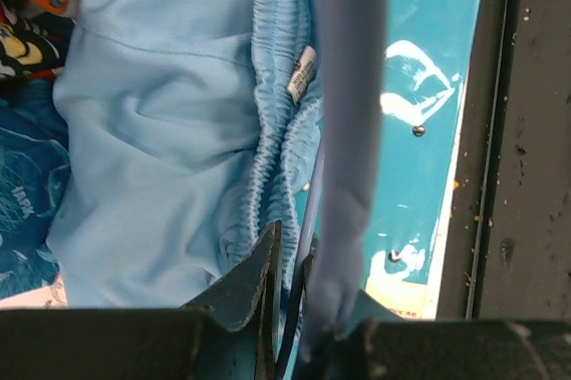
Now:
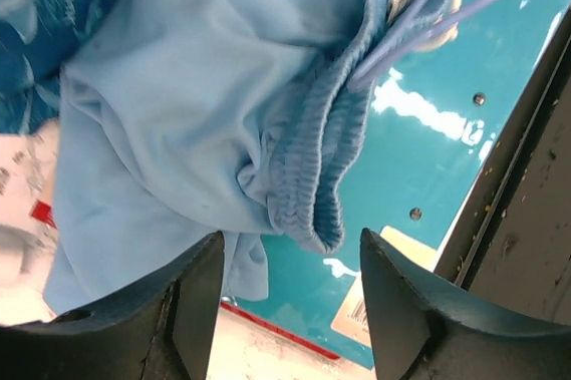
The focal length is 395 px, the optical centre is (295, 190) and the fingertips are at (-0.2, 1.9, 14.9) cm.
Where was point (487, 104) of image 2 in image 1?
[428, 132]
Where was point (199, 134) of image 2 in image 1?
[157, 269]
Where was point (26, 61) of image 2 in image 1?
[13, 250]
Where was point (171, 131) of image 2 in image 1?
[134, 274]
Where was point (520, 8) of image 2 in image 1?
[430, 31]
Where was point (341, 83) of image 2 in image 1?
[259, 189]
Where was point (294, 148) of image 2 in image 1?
[242, 253]
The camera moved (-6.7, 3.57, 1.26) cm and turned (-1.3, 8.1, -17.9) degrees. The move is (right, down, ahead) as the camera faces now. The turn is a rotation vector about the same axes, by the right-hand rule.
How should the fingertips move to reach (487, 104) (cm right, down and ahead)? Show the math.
In image 1: (428, 132)
Lens distortion: small
Corrected for the turn = (428, 132) rotated by (1.3, -8.1, 17.9) degrees = (381, 159)
Disparity in x = 381 - 487 = -106 px
Pixels from centre = 381 - 295 = 86 px
Depth = (focal length * move right - pixels from centre * move ahead) / disparity = (395 * (-6.7) - 86 * 1.26) / (-106) = (-2646.5 - 108.36) / (-106) = -2754.86 / (-106) = 26.0 cm
Right of the camera = (x - centre x) * depth / focal length = (487 - 295) * 26.0 / 395 = 12.6 cm
Down from the camera = (y - centre y) * depth / focal length = (104 - 190) * 26.0 / 395 = -5.7 cm
From the fingertips = (right, down, depth) - fingertips = (12.6, -5.7, 26.0) - (-0.2, 1.9, 14.9) = (12.8, -7.6, 11.1) cm
Would the fingertips close on that exact spot? no
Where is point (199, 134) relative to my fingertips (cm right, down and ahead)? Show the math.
In image 1: (157, 269)
Lens distortion: small
Corrected for the turn = (157, 269) rotated by (1.3, -8.1, 17.9) degrees = (74, 207)
Disparity in x = 74 - 199 = -125 px
Pixels from centre = 74 - 295 = -221 px
Depth = (focal length * move right - pixels from centre * move ahead) / disparity = (395 * (-6.7) - (-221) * 1.26) / (-125) = (-2646.5 - (-278.46)) / (-125) = -2368.04 / (-125) = 18.9 cm
Right of the camera = (x - centre x) * depth / focal length = (199 - 295) * 18.9 / 395 = -4.6 cm
Down from the camera = (y - centre y) * depth / focal length = (134 - 190) * 18.9 / 395 = -2.7 cm
From the fingertips = (right, down, depth) - fingertips = (-4.6, -2.7, 18.9) - (-0.2, 1.9, 14.9) = (-4.4, -4.6, 4.0) cm
Would the fingertips close on that exact spot? no
